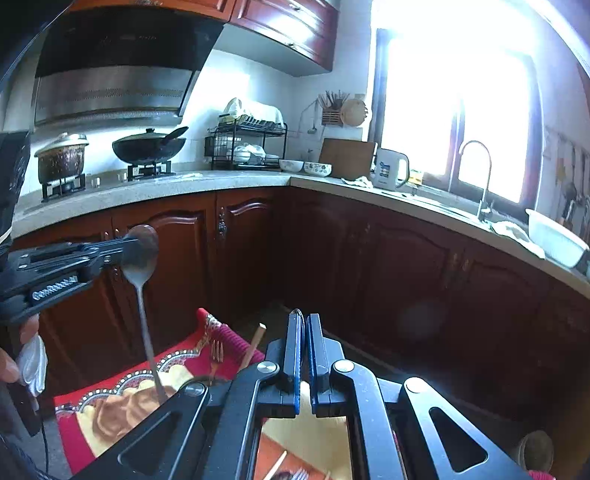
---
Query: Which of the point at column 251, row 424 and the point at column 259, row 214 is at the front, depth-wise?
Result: the point at column 251, row 424
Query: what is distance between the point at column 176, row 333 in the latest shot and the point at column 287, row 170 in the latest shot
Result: about 1085 mm
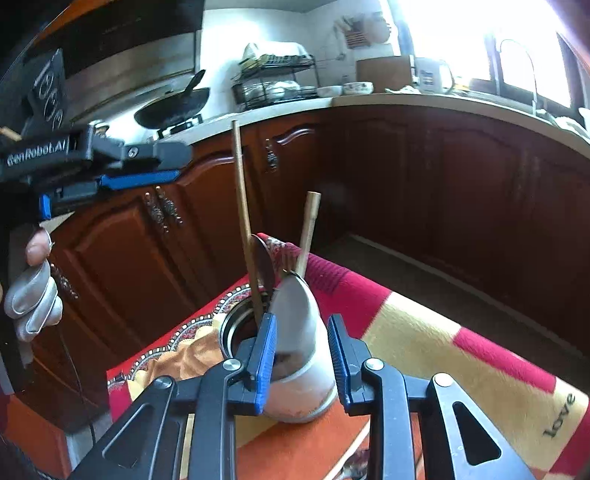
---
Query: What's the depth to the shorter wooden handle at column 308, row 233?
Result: about 183 mm
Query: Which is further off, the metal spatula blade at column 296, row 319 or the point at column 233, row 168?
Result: the point at column 233, row 168
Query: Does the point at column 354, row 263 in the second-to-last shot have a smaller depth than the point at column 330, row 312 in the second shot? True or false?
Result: false
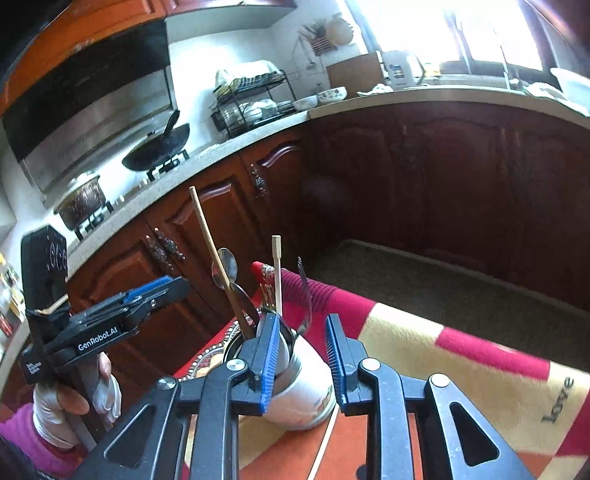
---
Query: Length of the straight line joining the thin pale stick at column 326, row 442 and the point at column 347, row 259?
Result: about 1043 mm
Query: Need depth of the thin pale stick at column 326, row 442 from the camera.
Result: about 191 mm
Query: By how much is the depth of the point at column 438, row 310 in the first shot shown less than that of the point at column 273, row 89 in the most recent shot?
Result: 605 mm
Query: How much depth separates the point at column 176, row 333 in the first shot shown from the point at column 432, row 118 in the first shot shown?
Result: about 280 mm
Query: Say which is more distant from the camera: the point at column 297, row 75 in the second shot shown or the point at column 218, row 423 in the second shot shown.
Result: the point at column 297, row 75 in the second shot shown
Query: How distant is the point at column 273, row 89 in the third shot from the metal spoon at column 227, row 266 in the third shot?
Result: about 1552 mm
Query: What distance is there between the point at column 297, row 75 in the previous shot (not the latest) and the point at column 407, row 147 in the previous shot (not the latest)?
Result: about 1024 mm
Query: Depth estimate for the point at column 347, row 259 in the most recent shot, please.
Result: about 1197 mm
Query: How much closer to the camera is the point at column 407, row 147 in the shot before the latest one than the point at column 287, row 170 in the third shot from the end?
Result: 634 mm
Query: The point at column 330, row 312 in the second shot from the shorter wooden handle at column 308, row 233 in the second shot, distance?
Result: about 144 mm
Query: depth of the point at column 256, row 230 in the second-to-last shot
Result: about 883 mm
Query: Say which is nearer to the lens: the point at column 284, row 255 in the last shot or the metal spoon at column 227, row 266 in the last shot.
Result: the metal spoon at column 227, row 266 in the last shot
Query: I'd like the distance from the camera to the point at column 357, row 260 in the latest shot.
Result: about 1163 mm
